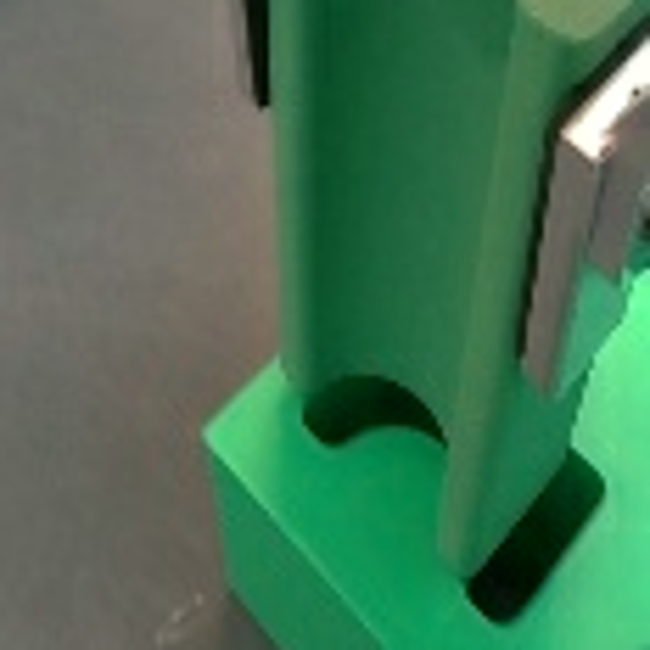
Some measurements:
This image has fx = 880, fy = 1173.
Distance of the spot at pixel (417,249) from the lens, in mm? 176 millimetres
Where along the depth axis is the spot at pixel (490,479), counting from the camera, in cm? 16.2 centimetres
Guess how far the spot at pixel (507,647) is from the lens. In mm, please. 169 millimetres
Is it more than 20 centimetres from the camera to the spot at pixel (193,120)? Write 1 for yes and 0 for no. 1
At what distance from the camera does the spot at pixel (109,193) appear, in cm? 32.2 centimetres
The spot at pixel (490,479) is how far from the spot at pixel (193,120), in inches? 8.4 inches
